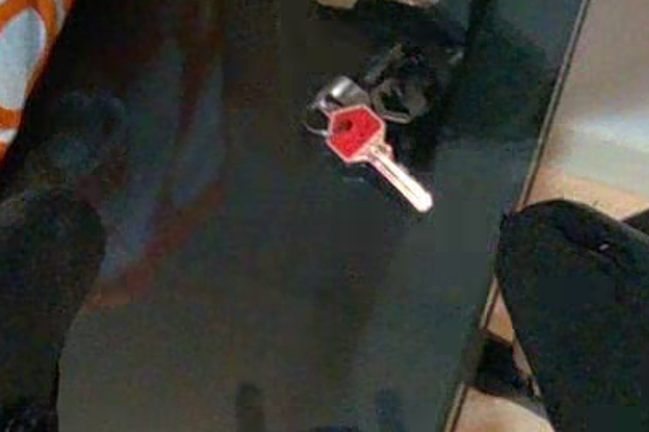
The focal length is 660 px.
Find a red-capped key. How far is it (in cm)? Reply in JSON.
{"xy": [355, 134], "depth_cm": 26.5}
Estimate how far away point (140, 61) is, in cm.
29.9
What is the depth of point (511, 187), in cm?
26.2
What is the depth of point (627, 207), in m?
0.793
